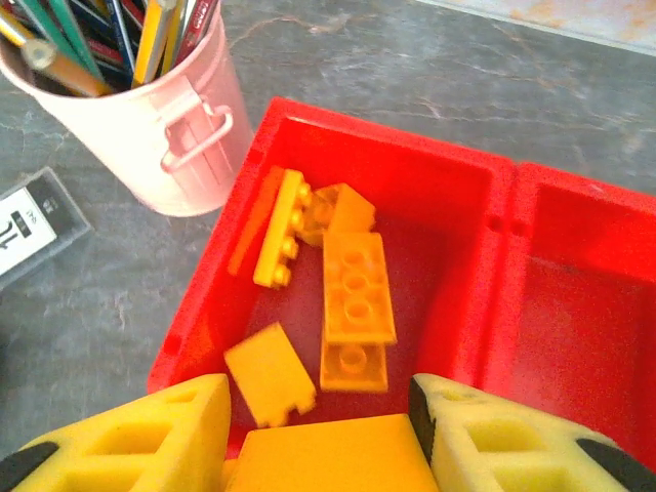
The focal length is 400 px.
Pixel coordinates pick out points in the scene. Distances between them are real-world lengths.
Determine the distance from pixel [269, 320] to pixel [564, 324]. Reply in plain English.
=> The Euclidean distance from pixel [269, 320] to pixel [564, 324] measures 6.8 inches.
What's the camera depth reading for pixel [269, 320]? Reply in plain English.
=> Looking through the camera, pixel [269, 320] is about 9.3 inches away.
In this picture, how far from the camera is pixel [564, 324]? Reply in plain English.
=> The camera is separated from pixel [564, 324] by 9.2 inches.
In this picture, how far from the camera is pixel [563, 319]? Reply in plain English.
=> The distance between the camera and pixel [563, 319] comes out to 9.3 inches.
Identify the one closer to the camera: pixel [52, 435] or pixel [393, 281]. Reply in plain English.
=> Of pixel [52, 435] and pixel [393, 281], the lower depth value goes to pixel [52, 435].
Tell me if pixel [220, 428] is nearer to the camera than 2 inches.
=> no
